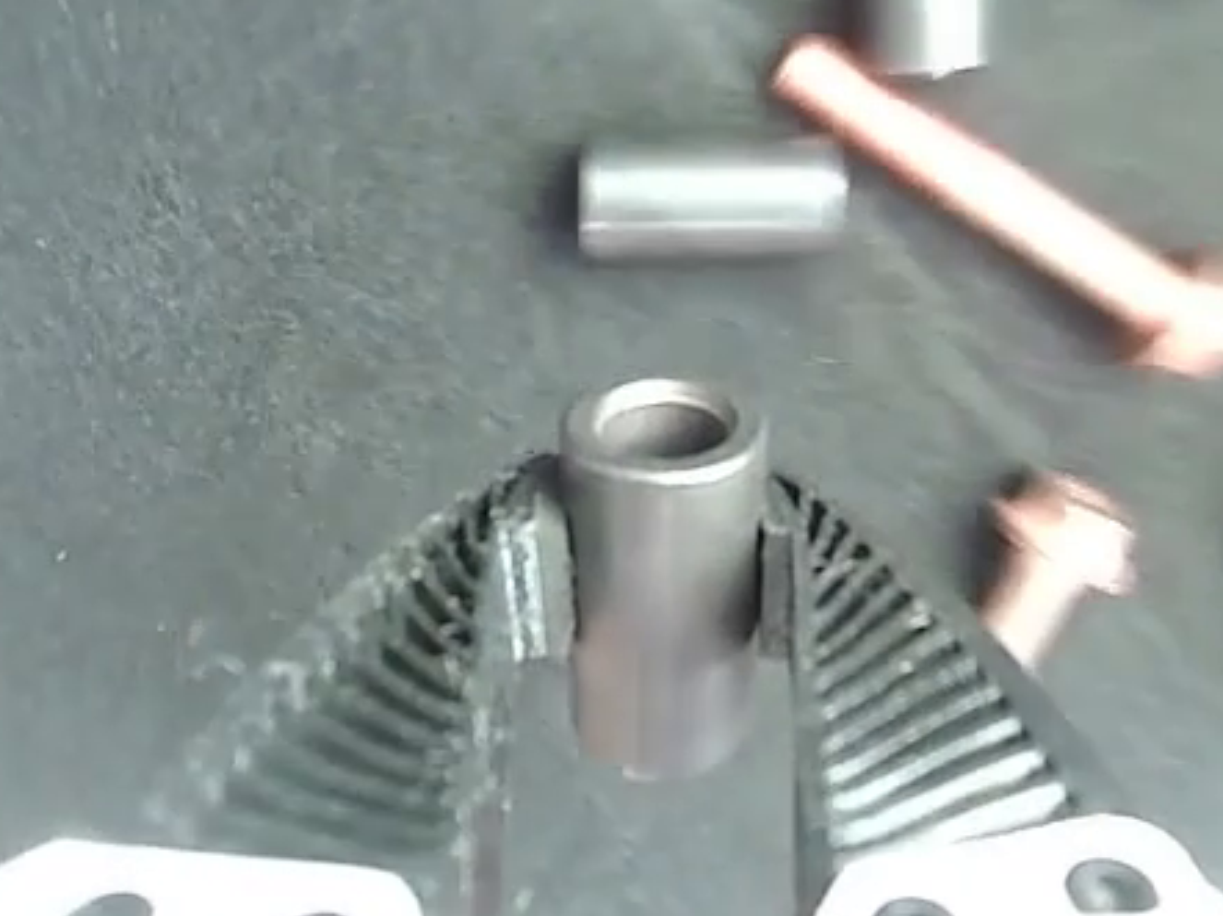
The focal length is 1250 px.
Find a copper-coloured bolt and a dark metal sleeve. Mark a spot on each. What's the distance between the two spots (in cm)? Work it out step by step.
Copper-coloured bolt: at (1072, 541), depth ≈ 20.6 cm
Dark metal sleeve: at (676, 571), depth ≈ 11.9 cm
Offset across the image ≈ 6.5 cm
Depth offset = 20.6 − 11.9 = 8.7 cm
Straight-line distance = √(offset across the image² + depth offset²) = √(6.5² + 8.7²) = 10.9 cm
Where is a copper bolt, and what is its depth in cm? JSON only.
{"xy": [1188, 314], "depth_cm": 19.8}
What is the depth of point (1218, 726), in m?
0.22
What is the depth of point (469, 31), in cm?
18.5
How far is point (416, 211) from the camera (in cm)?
19.2
